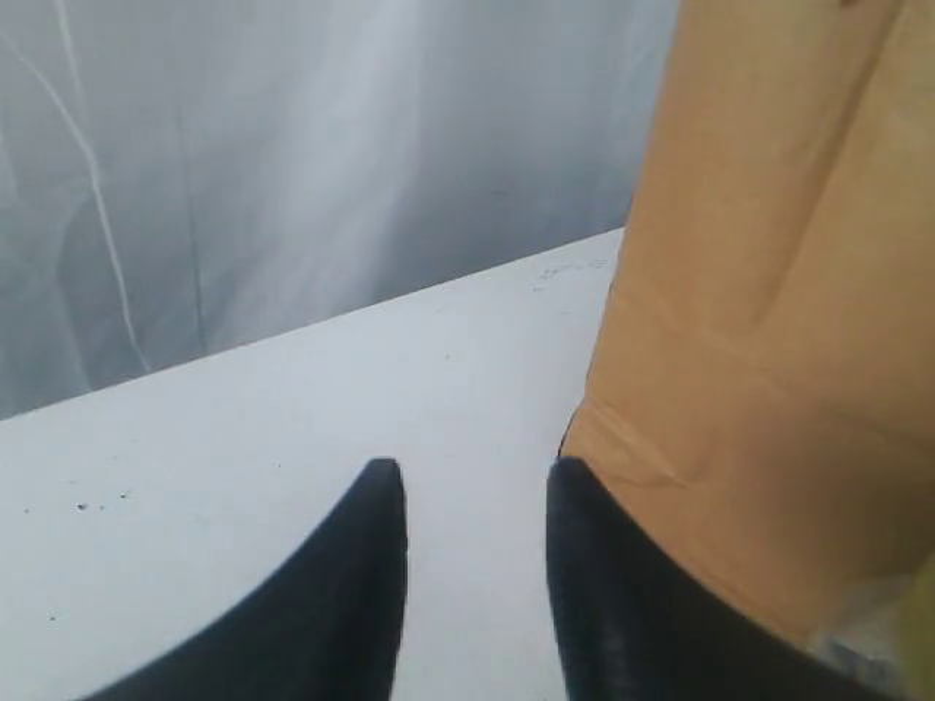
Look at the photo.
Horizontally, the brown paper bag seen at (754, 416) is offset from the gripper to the right.
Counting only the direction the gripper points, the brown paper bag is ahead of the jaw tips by 130 millimetres.
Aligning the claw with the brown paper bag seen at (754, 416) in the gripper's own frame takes 102 millimetres right and 53 millimetres down.
